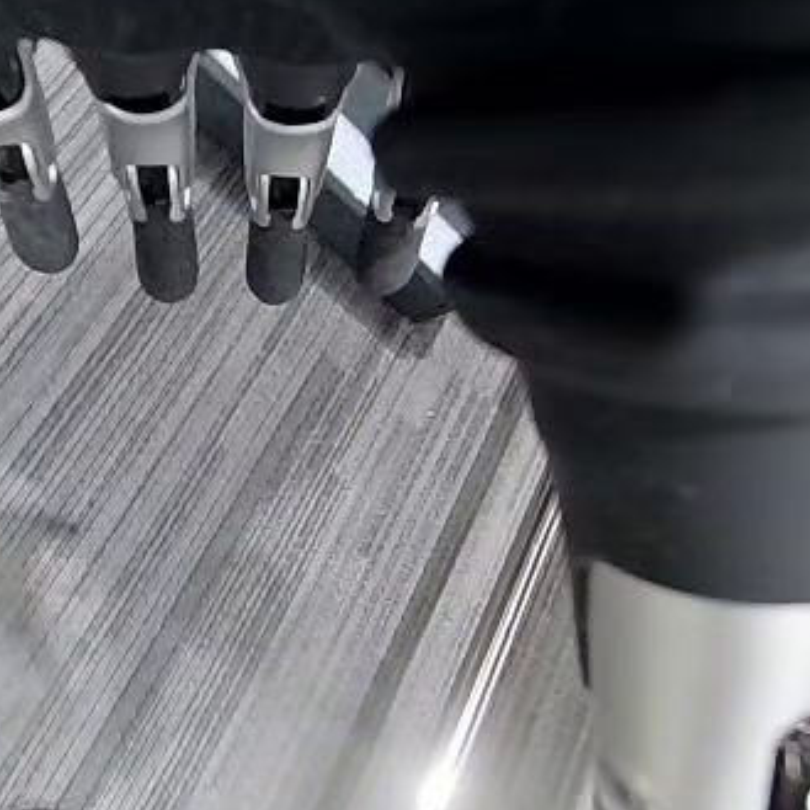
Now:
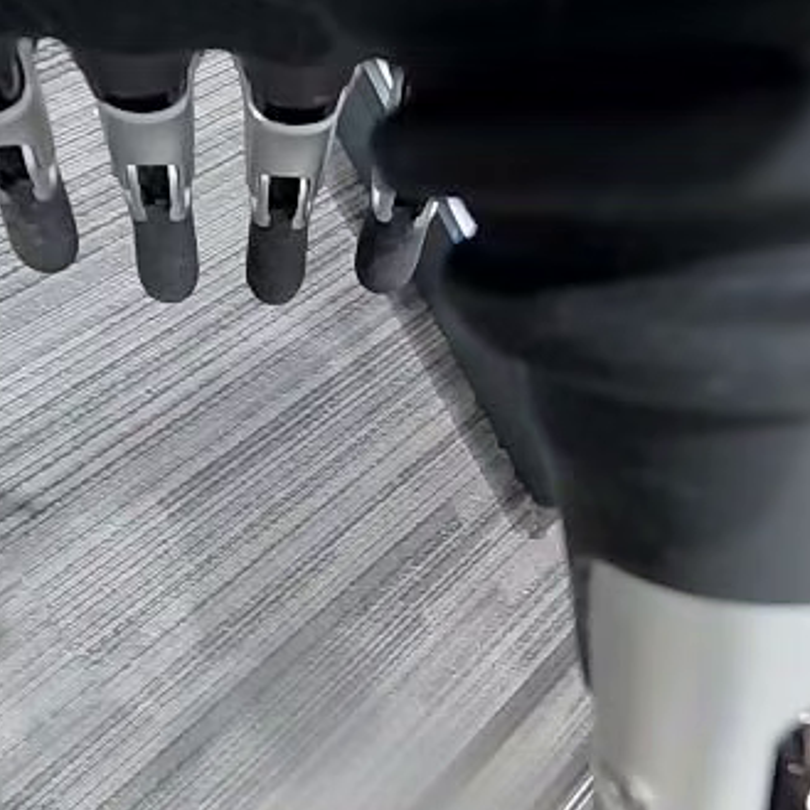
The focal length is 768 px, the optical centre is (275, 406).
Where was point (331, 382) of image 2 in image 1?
hidden
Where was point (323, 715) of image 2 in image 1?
[268, 606]
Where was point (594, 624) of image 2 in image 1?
on the gripper
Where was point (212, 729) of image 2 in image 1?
[159, 664]
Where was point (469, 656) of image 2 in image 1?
[394, 495]
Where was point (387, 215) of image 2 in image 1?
on the gripper
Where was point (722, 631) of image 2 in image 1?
on the gripper
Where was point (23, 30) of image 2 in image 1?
on the gripper
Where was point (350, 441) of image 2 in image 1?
[197, 330]
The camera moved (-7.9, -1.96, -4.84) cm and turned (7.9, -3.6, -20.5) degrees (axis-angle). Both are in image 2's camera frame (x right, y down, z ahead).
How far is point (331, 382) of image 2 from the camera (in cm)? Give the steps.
In image 1: hidden, so can't triangulate
Estimated depth ≈ 65.8 cm
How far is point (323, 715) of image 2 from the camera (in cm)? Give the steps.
In image 1: (268, 606)
Lens distortion: small
Without the rotation = (268, 606) rotated by (-7.9, 3.6, 20.5) degrees = (224, 714)
Shift in x = 224 - 323 = -99 px
Pixels from centre = 224 - 275 = -51 px
Depth = (focal length · move right - pixels from centre · move ahead) / shift = (768 · (-7.9) - (-51) · (-4.84)) / (-99) = (-6067.2 - 246.84) / (-99) = -6314.04 / (-99) = 63.8 cm
